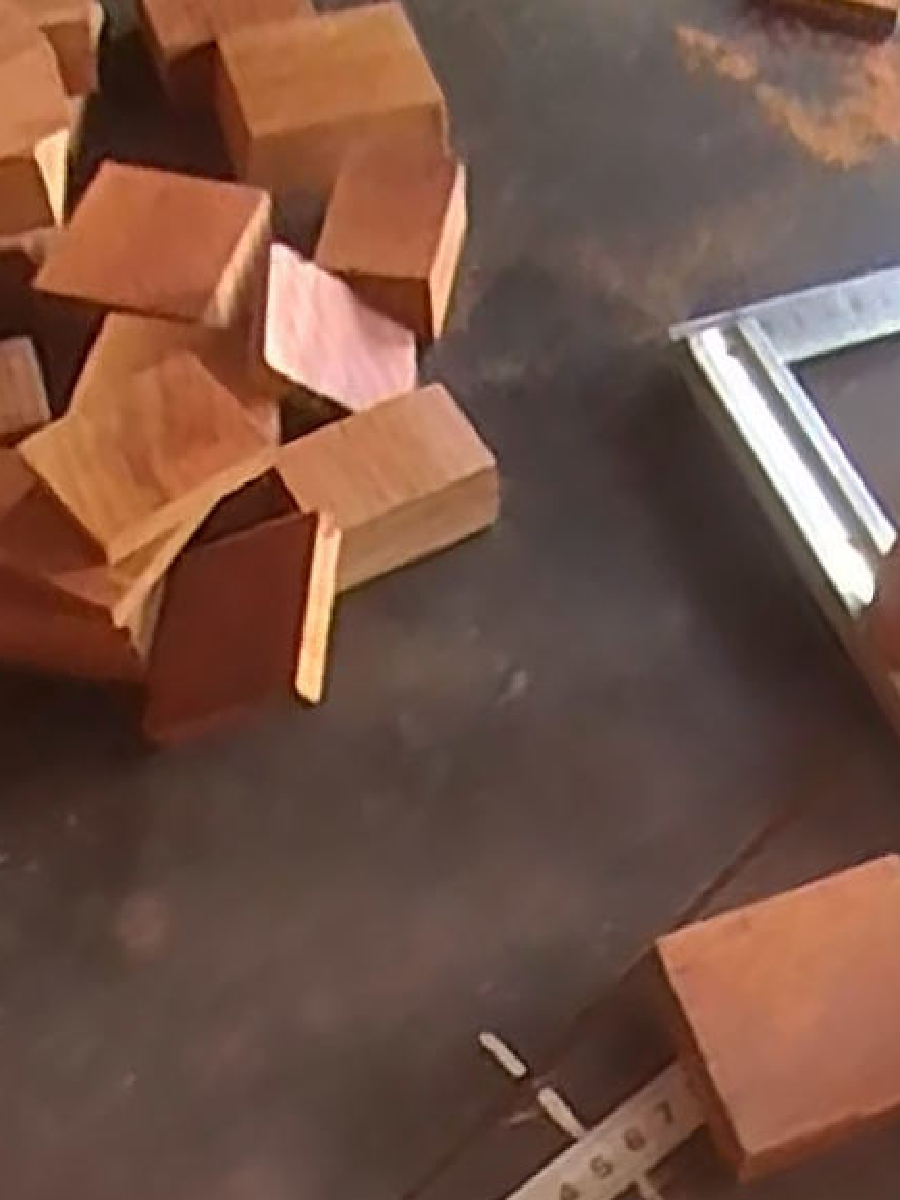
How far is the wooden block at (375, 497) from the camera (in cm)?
47.2
